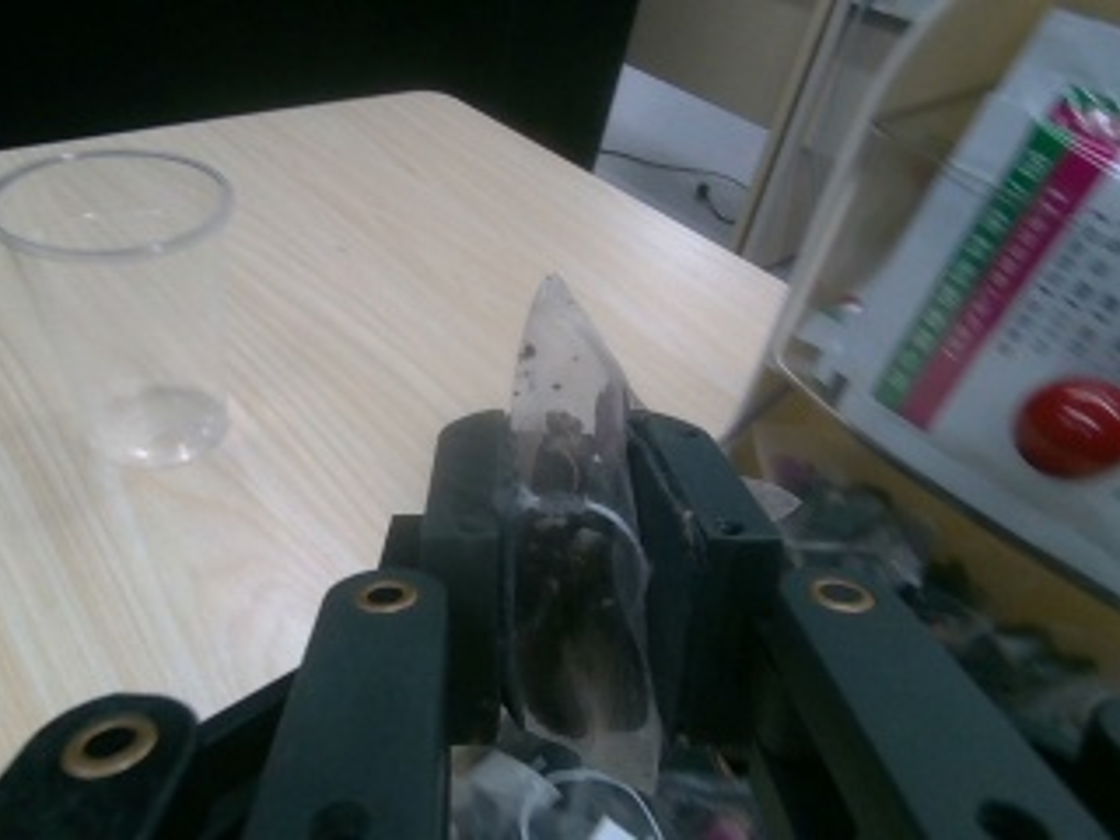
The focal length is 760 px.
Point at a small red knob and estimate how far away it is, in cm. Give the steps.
Location: (1076, 432)
Edges: (1078, 379), (1078, 477)
Apparent span = 477 - 379 = 98 px
Physical span ≈ 1.6 cm
Distance from the camera = focal length · physical span / apparent span = 760 · 1.6 / 98 = 12.4 cm
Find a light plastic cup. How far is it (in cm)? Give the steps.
Location: (106, 218)
Edges: (106, 152), (106, 456)
Apparent span = 456 - 152 = 304 px
Physical span ≈ 10.5 cm
Distance from the camera = focal length · physical span / apparent span = 760 · 10.5 / 304 = 26.2 cm
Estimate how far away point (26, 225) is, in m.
0.240
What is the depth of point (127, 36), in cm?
74.6
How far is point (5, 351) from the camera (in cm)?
31.2
